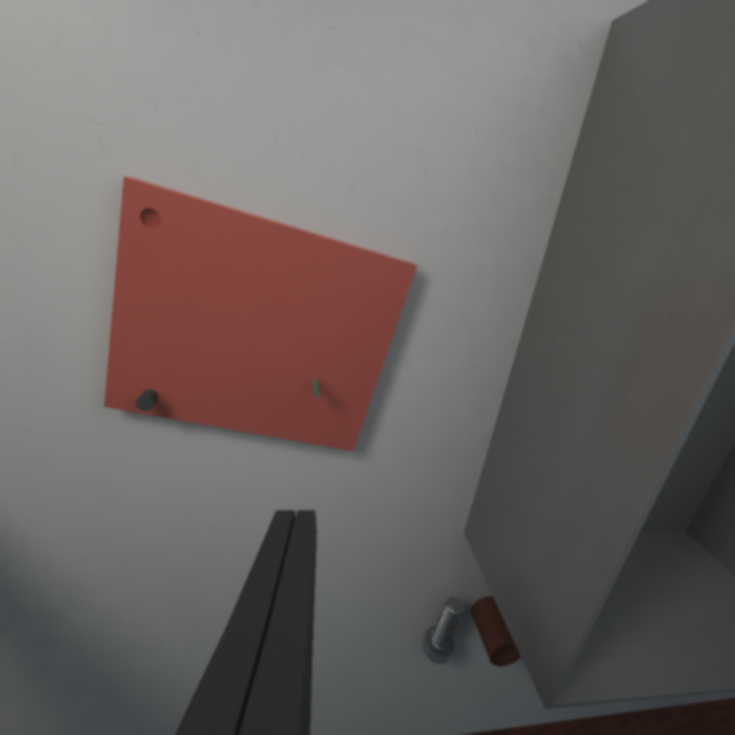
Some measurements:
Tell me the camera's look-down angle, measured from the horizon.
65 degrees.
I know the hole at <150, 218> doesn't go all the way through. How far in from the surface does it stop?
0.003 m.
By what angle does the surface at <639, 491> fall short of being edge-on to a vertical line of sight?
0 degrees.
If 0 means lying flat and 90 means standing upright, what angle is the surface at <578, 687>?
90 degrees.
